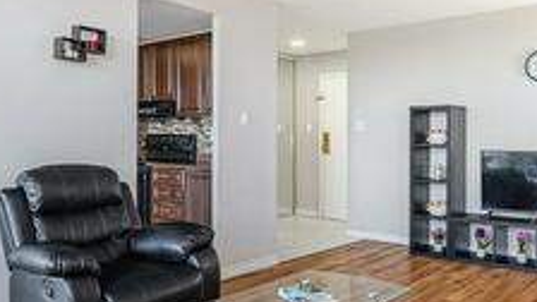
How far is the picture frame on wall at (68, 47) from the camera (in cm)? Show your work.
Opposite edges: (52, 50), (87, 50)
Physical size: about 22.5 cm
Apparent size = 87 - 52 = 35 px
Focal length: about 540 px
Depth = focal length * physical size / apparent size = 540 * 22.5 / 35 = 347.1 cm
